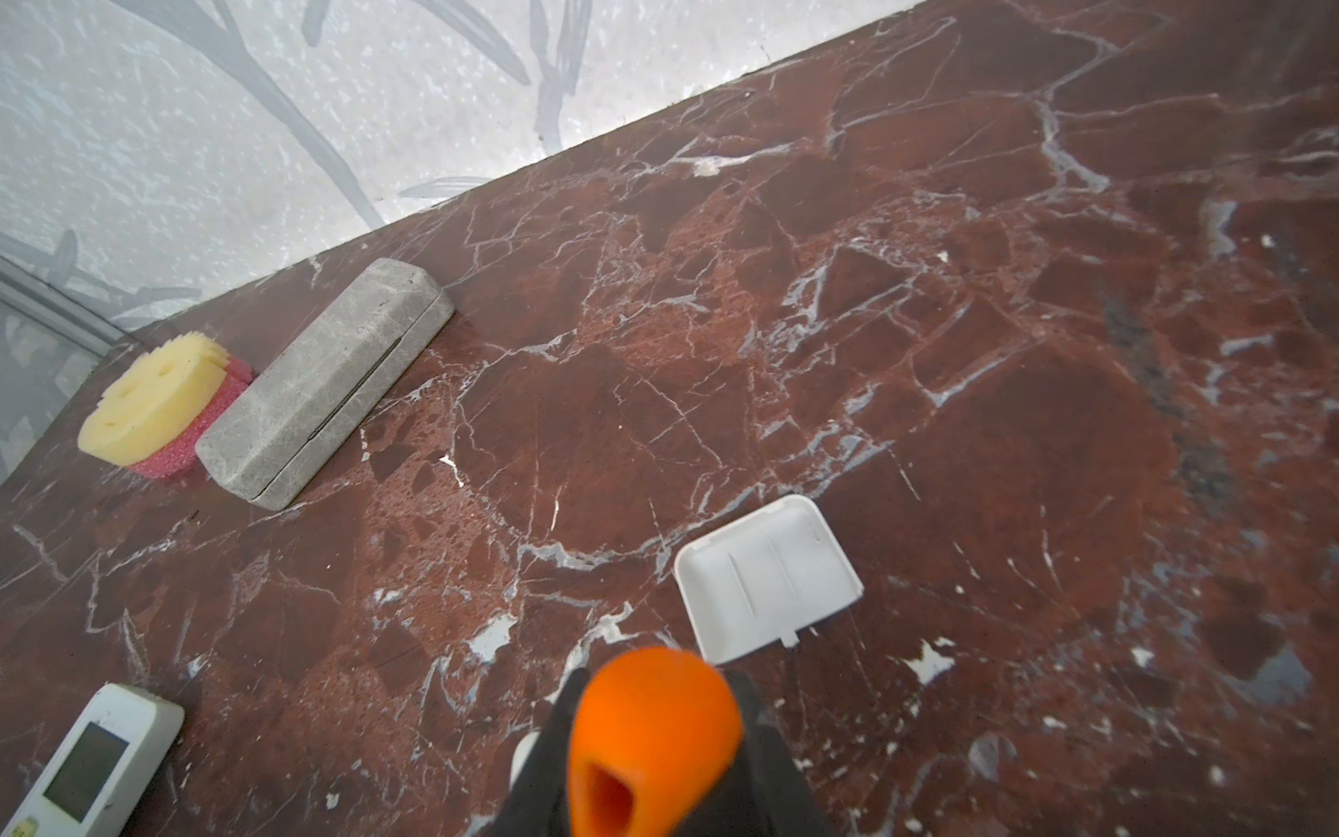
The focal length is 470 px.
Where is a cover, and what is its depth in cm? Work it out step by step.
Position in the image: (768, 579)
Edge pixels: (690, 618), (840, 545)
Apparent size = √((840 − 690)² + (618 − 545)²) = 167 px
Physical size ≈ 5.5 cm
Distance from the camera = focal length × physical size ÷ apparent size = 470 × 5.5 ÷ 167 = 15.5 cm
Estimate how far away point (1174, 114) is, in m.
0.216
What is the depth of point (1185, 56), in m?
0.232
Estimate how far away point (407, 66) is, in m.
0.392
